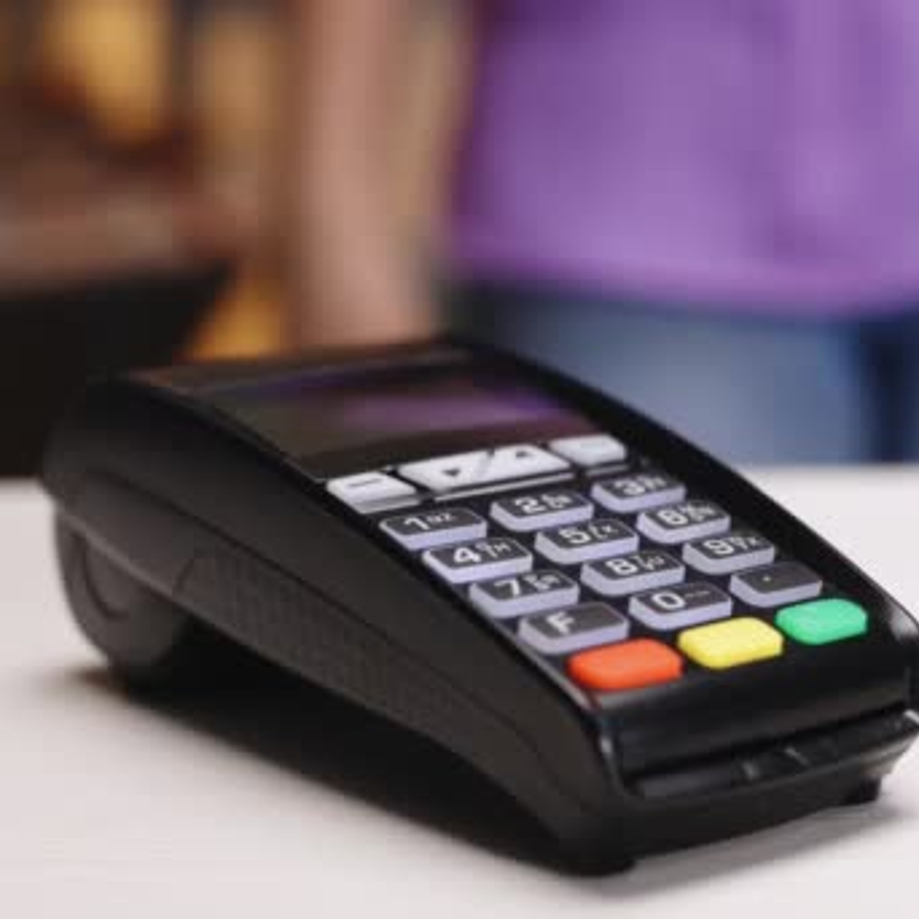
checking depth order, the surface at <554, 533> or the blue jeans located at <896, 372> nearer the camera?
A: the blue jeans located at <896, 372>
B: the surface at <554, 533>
B: the surface at <554, 533>
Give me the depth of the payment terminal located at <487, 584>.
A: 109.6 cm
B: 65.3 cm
B: 65.3 cm
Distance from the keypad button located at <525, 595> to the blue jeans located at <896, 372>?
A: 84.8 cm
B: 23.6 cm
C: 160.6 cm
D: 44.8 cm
A: 84.8 cm
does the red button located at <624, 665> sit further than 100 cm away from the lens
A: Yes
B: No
B: No
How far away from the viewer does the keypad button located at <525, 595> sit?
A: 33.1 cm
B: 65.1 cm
B: 65.1 cm
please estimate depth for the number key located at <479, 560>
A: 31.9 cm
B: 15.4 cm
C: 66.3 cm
C: 66.3 cm
